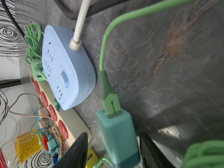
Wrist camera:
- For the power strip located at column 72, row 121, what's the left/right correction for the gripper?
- The horizontal offset in the image from the tool tip to the power strip located at column 72, row 121 is 79 millimeters left.
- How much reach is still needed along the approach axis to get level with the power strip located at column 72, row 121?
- Counting only the direction the gripper points, the power strip located at column 72, row 121 is ahead of the jaw tips by 67 millimeters.
